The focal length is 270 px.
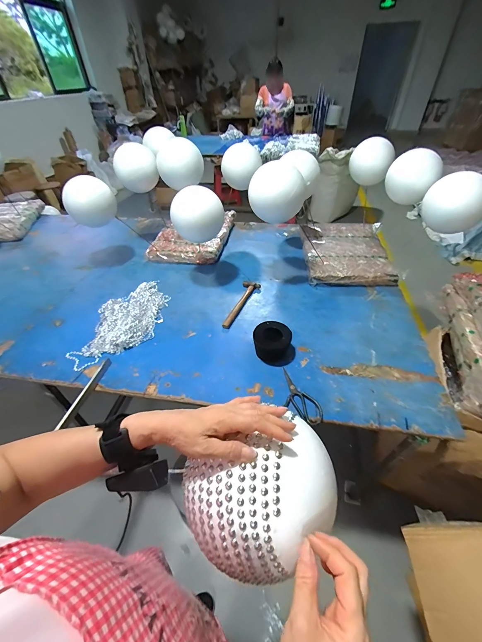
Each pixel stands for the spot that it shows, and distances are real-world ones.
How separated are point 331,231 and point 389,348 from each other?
2.552ft

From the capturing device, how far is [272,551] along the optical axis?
0.27m

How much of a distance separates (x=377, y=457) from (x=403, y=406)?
61.1 centimetres

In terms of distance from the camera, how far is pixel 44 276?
1.30 meters

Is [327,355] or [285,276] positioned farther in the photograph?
[285,276]

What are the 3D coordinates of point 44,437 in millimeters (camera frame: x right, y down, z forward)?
(-243, 144, 331)

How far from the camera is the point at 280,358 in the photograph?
0.85 m

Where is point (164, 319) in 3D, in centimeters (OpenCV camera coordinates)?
(-29.2, -0.7, 102.1)

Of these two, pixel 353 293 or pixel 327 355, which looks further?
pixel 353 293

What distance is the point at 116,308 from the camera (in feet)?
3.46

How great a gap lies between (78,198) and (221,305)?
0.77 meters

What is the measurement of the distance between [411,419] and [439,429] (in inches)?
2.47

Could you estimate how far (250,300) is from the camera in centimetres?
108.0

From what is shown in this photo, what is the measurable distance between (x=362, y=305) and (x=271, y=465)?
0.90 metres

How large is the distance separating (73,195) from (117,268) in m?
0.34

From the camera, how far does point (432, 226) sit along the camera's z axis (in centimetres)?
100.1

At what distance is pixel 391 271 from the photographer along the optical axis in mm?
1113

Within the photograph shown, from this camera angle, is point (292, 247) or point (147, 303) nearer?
point (147, 303)

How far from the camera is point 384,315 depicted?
0.98 meters

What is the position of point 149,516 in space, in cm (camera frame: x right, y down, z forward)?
(-40.2, 85.9, 117.6)

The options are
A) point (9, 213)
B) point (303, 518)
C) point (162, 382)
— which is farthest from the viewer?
point (9, 213)

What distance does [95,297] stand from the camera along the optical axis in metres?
1.15

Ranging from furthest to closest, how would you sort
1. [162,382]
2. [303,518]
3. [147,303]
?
[147,303]
[162,382]
[303,518]
